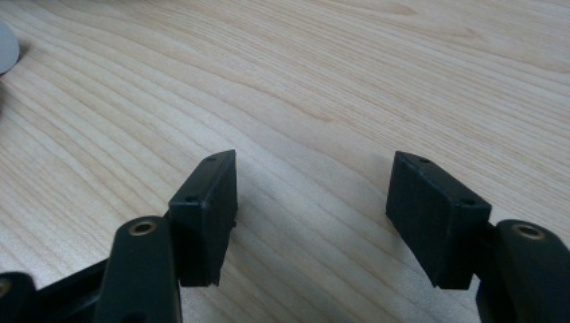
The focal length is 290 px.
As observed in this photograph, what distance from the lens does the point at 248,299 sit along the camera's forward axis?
92 millimetres

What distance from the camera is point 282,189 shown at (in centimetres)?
11.1

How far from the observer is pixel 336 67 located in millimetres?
143

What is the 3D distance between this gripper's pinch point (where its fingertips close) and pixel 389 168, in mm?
33

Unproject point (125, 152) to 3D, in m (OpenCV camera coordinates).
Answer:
(-0.065, -0.003, 0.119)

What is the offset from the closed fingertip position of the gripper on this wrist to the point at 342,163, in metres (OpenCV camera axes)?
(0.014, -0.006, 0.004)

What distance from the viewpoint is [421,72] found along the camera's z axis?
141 millimetres

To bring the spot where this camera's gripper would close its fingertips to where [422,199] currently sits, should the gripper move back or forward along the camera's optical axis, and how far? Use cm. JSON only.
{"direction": "back", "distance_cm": 4.1}

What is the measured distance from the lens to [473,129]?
0.407 feet

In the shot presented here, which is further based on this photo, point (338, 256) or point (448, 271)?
point (338, 256)

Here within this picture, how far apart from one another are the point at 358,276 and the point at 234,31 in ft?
0.440

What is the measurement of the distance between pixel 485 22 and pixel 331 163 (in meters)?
0.129

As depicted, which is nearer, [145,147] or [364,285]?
[364,285]

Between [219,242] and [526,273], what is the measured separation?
0.210ft

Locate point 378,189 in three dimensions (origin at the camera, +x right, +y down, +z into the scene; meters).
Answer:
(0.036, 0.011, 0.111)

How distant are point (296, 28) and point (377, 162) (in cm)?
8.9

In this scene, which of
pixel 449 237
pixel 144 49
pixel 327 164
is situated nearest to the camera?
pixel 449 237

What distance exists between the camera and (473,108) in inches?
5.12

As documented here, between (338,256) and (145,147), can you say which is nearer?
(338,256)

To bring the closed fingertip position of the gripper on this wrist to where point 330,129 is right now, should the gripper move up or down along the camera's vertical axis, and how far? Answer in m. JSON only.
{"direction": "up", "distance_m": 0.020}

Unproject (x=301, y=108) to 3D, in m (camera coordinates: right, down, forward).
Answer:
(0.008, -0.024, 0.130)

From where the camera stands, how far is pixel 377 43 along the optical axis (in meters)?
0.152

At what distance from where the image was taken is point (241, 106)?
0.429 ft

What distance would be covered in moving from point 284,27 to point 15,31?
14.7cm

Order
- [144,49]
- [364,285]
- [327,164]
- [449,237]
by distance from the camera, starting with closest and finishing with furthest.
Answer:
[449,237] → [364,285] → [327,164] → [144,49]

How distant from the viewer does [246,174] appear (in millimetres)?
114

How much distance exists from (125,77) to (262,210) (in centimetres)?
9.7
